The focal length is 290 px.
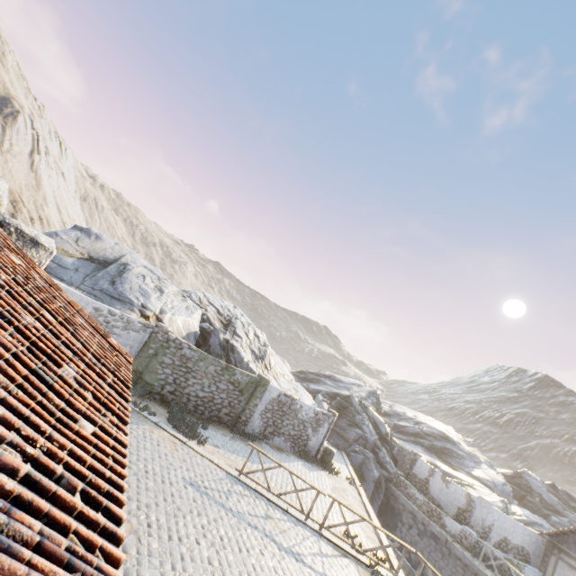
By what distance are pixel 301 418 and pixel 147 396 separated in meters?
9.13

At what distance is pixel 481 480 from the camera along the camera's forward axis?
1156 inches

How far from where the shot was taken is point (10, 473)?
183 centimetres

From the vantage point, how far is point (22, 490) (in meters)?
1.76

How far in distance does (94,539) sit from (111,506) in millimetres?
395

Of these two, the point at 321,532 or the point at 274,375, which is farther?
the point at 274,375

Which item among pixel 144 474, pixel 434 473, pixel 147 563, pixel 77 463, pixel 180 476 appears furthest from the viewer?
pixel 434 473

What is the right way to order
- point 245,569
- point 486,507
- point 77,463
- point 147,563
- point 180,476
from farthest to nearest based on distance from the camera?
point 486,507
point 180,476
point 245,569
point 147,563
point 77,463

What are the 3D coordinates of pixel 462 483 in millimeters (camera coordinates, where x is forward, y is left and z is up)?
(25500, -15420, -17332)

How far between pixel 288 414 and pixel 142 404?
8.35 meters

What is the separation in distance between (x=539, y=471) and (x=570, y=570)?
8478cm

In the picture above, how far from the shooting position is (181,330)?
664 inches

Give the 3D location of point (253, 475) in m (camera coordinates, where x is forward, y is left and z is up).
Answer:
(11.88, 1.43, -7.74)

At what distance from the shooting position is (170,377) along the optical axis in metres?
14.1

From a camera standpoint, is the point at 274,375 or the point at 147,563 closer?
the point at 147,563

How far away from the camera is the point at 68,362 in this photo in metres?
3.66

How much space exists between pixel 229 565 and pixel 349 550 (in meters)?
5.72

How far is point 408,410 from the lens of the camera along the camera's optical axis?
3991 centimetres

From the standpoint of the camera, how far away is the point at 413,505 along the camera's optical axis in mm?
21359

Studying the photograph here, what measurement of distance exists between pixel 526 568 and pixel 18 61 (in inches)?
3575

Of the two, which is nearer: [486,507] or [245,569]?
[245,569]

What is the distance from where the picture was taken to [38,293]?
4551 mm

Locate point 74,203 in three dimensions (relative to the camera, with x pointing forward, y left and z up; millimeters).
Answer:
(45094, 33468, 13176)
